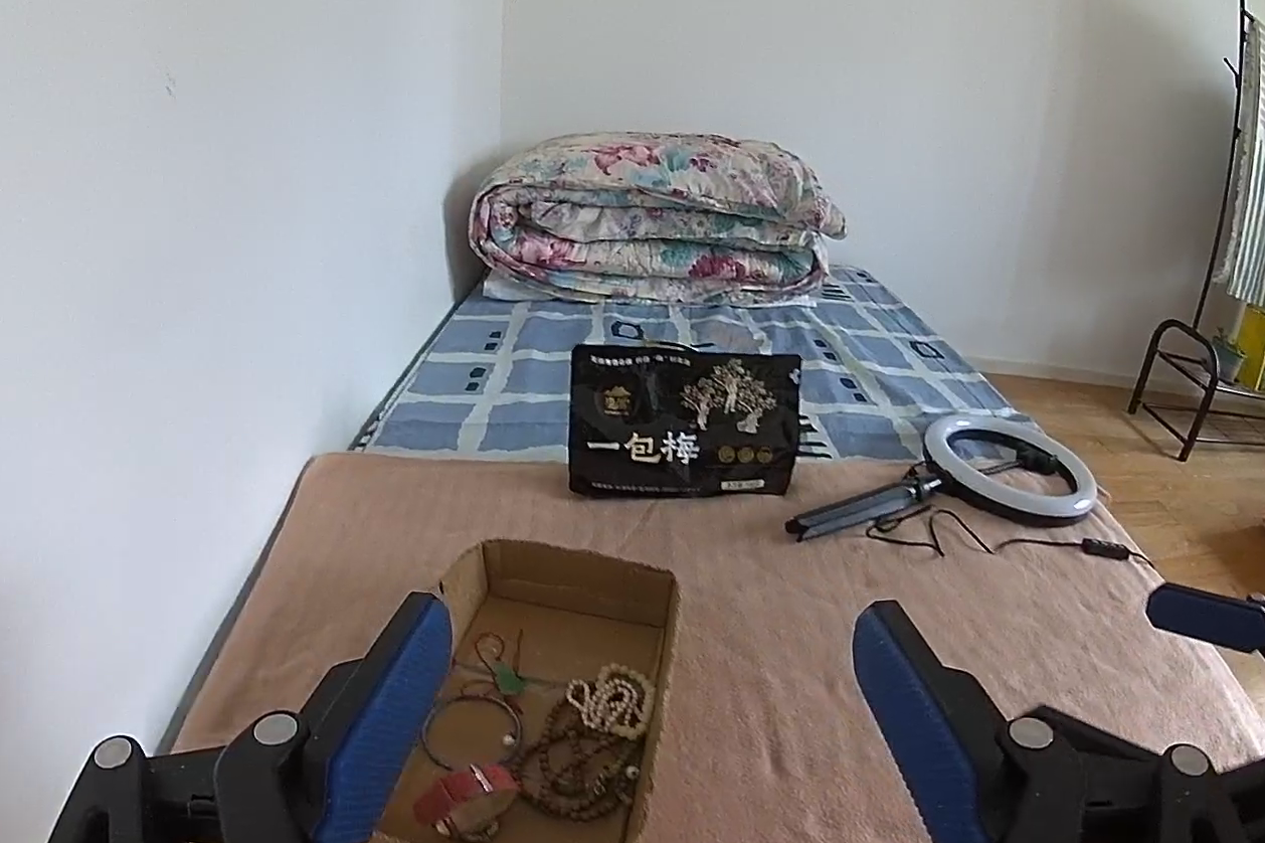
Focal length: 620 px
Prompt: Distance of the floral quilt from the lens in cm?
Response: 113.8

Prompt: how long the black snack bag is in cm?
Response: 23.6

Prompt: How much distance separates the camera from the black snack bag in cm?
Response: 61.8

Prompt: Determine the physical width of the black snack bag. Measure in cm.
Response: 14.8

Prompt: please estimate depth for the cardboard box at column 579, row 612
Measure in cm.
Response: 49.2

